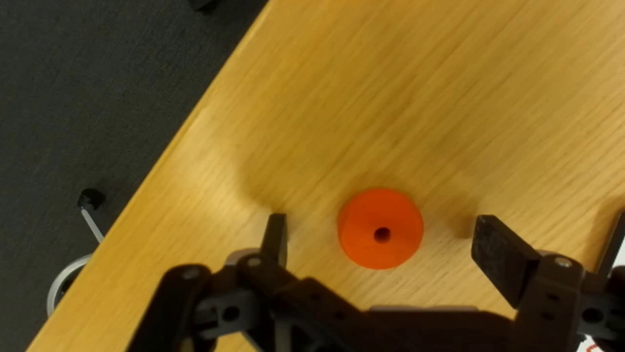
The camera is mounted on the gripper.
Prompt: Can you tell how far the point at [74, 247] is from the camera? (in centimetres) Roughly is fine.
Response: Approx. 132 centimetres

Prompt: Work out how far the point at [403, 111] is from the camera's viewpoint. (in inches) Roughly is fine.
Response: Approx. 6 inches

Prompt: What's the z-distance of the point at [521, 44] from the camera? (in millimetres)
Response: Approx. 139 millimetres

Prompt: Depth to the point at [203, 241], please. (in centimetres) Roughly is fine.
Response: Approx. 17 centimetres

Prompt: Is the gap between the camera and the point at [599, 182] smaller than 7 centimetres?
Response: No

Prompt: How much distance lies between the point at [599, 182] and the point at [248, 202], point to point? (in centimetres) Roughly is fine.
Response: Approx. 16 centimetres

